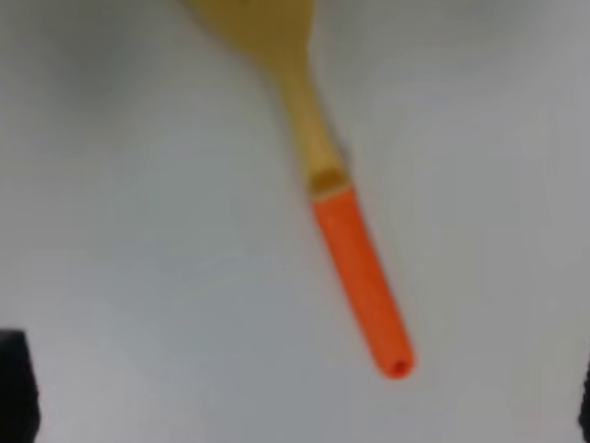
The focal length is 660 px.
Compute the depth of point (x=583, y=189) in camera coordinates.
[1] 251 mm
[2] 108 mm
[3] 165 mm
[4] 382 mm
[1] 251 mm
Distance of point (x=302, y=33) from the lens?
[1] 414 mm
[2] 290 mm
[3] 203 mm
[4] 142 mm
[3] 203 mm
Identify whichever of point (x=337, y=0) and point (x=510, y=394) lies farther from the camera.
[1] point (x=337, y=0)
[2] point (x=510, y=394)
[2] point (x=510, y=394)
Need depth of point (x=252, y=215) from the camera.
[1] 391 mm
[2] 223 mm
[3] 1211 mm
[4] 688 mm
[2] 223 mm
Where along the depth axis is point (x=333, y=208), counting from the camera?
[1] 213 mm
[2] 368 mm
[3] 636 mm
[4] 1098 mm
[1] 213 mm
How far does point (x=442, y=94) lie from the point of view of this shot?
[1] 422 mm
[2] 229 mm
[2] 229 mm
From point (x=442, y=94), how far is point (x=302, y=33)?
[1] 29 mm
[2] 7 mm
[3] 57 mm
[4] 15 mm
[3] 57 mm
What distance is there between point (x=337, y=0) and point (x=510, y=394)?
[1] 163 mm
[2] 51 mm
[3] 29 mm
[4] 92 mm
[1] 163 mm
